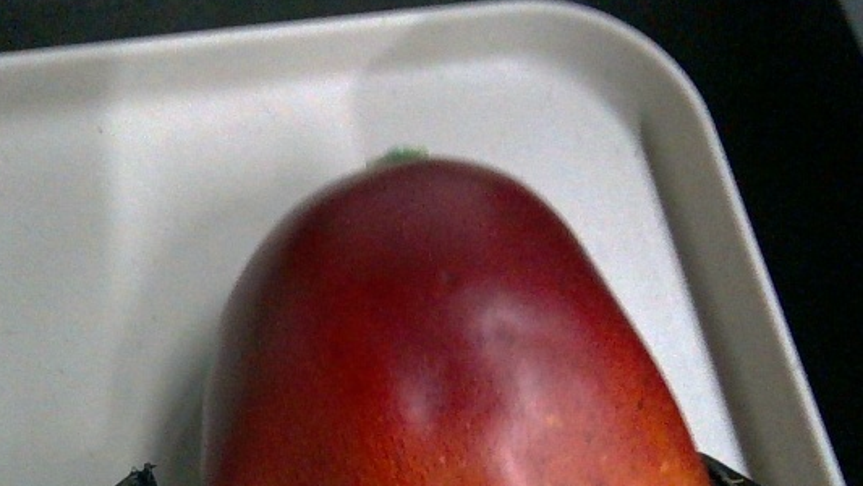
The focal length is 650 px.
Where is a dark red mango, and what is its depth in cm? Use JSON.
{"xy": [475, 464], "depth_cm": 6.5}
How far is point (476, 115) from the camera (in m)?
0.136
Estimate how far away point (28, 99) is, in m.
0.130
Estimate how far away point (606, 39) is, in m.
0.132
